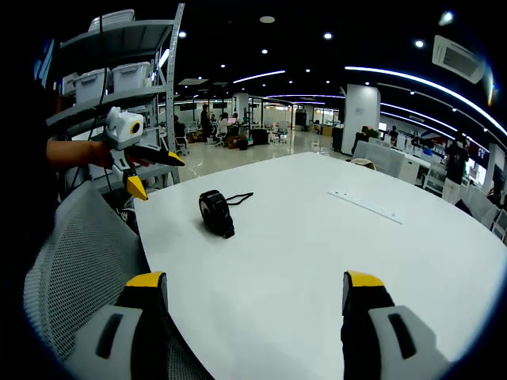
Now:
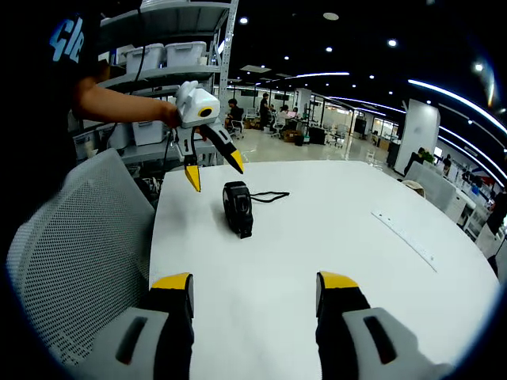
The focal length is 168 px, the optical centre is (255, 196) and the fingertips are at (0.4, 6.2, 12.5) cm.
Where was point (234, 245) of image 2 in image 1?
[220, 247]
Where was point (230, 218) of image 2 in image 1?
[213, 223]
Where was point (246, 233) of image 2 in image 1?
[230, 232]
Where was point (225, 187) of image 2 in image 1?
[201, 198]
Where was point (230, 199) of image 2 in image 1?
[210, 207]
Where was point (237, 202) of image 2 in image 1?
[216, 207]
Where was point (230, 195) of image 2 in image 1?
[208, 203]
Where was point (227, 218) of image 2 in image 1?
[208, 224]
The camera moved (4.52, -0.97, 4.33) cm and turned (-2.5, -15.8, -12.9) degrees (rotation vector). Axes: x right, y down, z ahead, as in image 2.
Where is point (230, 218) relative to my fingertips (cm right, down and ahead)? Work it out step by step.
Same point in image 1: (213, 223)
Lens distortion: too large to triangulate
Estimated depth ~ 32.3 cm
Right of the camera ~ -4.8 cm
Down from the camera ~ 4.5 cm
From the fingertips = (right, down, depth) - fingertips = (-4.8, 4.5, 32.3) - (0.4, 6.2, 12.5) = (-5.2, -1.7, 19.8) cm
Would closing now pinch that exact spot? no
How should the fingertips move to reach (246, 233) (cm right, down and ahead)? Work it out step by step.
Same point in image 1: (230, 232)
Lens distortion: too large to triangulate
Estimated depth ~ 31.7 cm
Right of the camera ~ -1.7 cm
Down from the camera ~ 7.2 cm
From the fingertips = (right, down, depth) - fingertips = (-1.7, 7.2, 31.7) - (0.4, 6.2, 12.5) = (-2.1, 1.0, 19.2) cm
Would closing now pinch that exact spot? no
